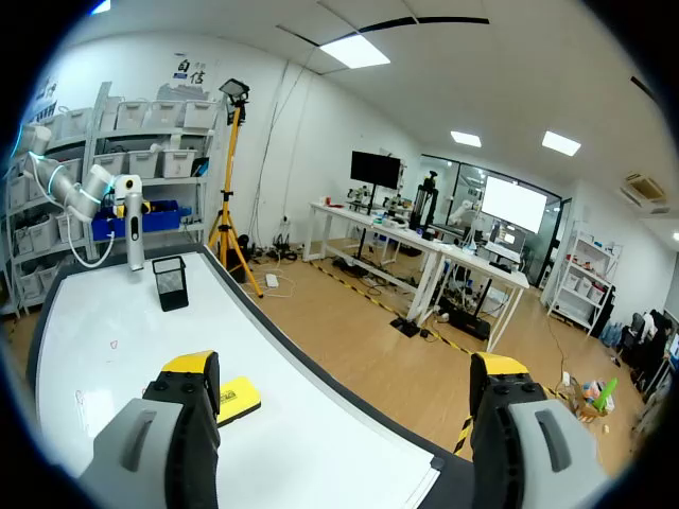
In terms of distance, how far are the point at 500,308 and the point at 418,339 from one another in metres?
1.388

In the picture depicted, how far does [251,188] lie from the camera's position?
2458mm

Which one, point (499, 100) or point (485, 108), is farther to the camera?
point (485, 108)

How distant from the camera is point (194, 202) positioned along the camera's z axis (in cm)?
195.7

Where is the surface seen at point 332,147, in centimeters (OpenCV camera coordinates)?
(-19.2, -173.0, 316.5)

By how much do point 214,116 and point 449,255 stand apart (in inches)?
86.15

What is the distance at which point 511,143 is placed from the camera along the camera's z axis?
9.517ft

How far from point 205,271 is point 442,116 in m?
4.199

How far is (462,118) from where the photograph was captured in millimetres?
2882

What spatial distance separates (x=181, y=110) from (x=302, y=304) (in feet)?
6.714

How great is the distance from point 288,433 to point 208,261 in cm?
59.1

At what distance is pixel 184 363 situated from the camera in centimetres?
6.9

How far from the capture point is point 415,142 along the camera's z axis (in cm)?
499.7

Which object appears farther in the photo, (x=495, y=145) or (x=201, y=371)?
(x=495, y=145)

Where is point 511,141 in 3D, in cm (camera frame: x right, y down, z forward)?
(306.8, -216.9, 282.3)

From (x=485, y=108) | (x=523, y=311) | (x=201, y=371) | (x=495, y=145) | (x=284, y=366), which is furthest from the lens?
(x=495, y=145)

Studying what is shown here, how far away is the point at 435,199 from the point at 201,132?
3991mm

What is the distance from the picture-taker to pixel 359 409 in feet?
0.944

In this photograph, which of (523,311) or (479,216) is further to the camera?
(523,311)

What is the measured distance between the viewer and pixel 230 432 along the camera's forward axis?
201 mm

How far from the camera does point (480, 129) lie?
9.937 ft

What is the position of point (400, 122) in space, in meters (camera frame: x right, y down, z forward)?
(1.197, -2.958, 4.075)

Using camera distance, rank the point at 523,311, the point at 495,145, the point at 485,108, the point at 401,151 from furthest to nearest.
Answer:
the point at 401,151 → the point at 495,145 → the point at 523,311 → the point at 485,108
